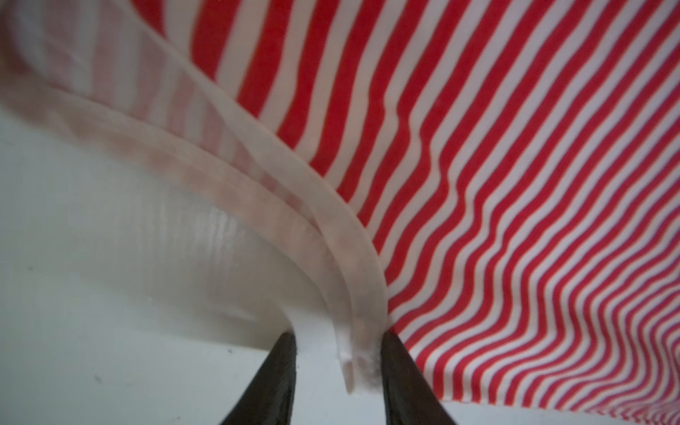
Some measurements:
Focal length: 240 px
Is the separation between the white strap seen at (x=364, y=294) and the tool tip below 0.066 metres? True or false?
True.

